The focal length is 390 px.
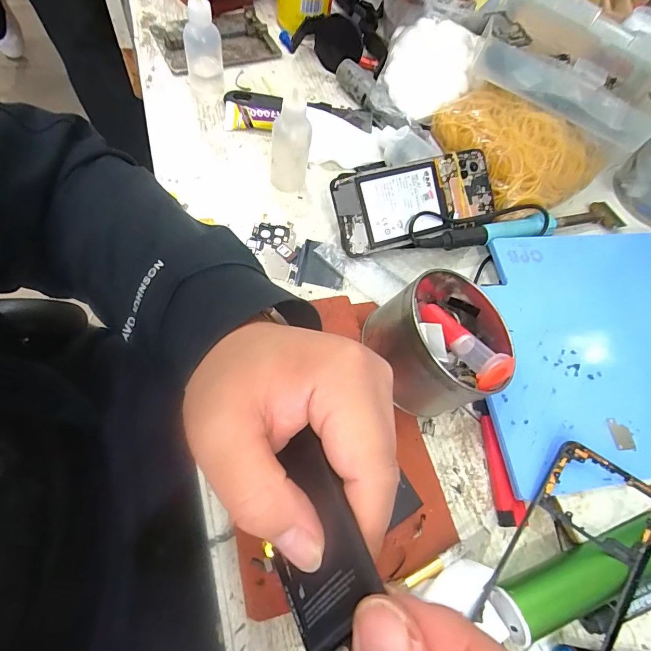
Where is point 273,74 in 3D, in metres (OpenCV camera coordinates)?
(-0.061, -0.294, 0.463)

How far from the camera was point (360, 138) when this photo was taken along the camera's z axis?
0.42 meters

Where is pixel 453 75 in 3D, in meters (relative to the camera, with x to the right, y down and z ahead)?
(0.136, -0.265, 0.426)

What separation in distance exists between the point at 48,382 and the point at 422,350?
273 millimetres

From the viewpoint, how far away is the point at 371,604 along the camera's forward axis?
0.11m

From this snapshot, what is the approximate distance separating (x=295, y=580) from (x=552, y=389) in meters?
0.26

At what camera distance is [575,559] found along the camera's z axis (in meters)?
0.27

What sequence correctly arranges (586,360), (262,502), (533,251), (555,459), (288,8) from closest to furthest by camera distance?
(262,502) < (555,459) < (586,360) < (533,251) < (288,8)

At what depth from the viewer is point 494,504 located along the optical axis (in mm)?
293

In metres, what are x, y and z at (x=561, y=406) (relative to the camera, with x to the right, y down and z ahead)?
(0.185, 0.064, 0.310)

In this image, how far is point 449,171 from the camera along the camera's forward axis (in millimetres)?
374

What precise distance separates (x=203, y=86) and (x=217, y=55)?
0.03 meters

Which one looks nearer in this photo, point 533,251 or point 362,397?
point 362,397

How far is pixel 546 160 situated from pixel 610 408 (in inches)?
9.14

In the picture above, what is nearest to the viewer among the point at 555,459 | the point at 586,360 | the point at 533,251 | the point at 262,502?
the point at 262,502

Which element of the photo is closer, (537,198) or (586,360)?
(586,360)

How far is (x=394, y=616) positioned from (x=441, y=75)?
482 mm

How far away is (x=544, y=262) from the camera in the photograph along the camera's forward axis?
1.216ft

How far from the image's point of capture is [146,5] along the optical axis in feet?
1.57

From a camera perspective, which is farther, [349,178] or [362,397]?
[349,178]

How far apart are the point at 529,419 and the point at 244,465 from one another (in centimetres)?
24.7

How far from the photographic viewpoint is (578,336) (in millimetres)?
340

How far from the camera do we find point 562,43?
416 mm
